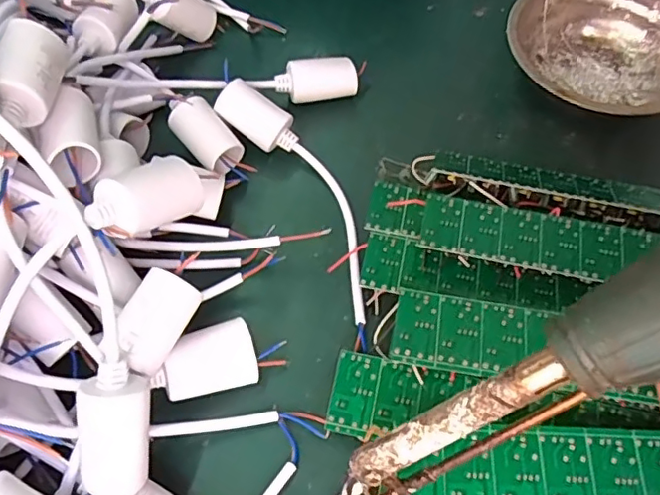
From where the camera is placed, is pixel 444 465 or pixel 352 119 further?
pixel 352 119

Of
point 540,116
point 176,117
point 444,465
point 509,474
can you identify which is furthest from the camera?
point 540,116

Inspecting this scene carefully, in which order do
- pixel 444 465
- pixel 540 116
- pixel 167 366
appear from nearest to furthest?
pixel 444 465, pixel 167 366, pixel 540 116

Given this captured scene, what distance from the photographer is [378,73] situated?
1.369 feet

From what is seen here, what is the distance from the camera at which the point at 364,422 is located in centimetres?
26.7

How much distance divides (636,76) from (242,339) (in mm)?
331

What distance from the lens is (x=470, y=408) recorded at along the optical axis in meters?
0.19

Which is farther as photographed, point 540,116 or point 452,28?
point 452,28

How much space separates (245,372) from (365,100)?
21.5 cm

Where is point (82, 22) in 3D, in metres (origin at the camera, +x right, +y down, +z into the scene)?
(-0.150, -0.137, 0.347)

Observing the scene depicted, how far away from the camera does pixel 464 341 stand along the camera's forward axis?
0.27 meters

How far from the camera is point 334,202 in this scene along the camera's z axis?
0.35 m

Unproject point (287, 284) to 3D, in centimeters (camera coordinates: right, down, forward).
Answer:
(-2.4, 2.1, 32.9)

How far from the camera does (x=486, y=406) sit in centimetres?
18.8

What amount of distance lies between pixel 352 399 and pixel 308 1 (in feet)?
1.05

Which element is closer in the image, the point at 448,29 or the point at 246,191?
the point at 246,191

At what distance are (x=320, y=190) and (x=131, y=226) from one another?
135 millimetres

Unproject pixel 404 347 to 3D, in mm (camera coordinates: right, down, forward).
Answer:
(35, 47, 268)

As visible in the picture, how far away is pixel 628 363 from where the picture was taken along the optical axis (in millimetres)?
166

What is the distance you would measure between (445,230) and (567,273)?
64mm

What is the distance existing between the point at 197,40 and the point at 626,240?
31.9 cm

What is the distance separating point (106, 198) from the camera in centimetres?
25.1

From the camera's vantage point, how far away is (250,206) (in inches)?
14.55
